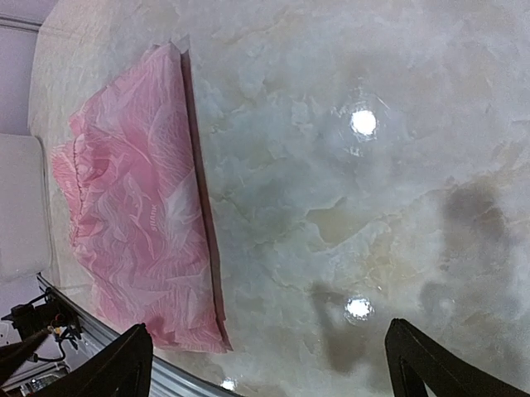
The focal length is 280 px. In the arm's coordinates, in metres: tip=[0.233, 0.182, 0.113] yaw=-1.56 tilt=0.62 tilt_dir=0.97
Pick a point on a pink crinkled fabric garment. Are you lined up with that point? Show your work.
Pink crinkled fabric garment: pixel (126, 177)
Going straight down, the gripper lands at: (346, 261)
Error right in the picture ≈ -0.203 m
Error up in the picture ≈ 0.061 m
Picture right, in the arm's axes = (cos(yaw), sin(yaw)) = (cos(-1.56), sin(-1.56)) = (0.011, -1.000)
Picture up, in the arm's axes = (-sin(yaw), cos(yaw)) = (1.000, 0.011)
Move = error right × picture right + error up × picture up = -0.203 × (0.011, -1.000) + 0.061 × (1.000, 0.011) = (0.059, 0.204) m
New position = tip + move = (0.233, 0.182) + (0.059, 0.204) = (0.292, 0.386) m
Distance to move = √(0.059² + 0.204²) = 0.212 m
Lined up (within 0.02 m)? 0.212 ≥ 0.02, so no
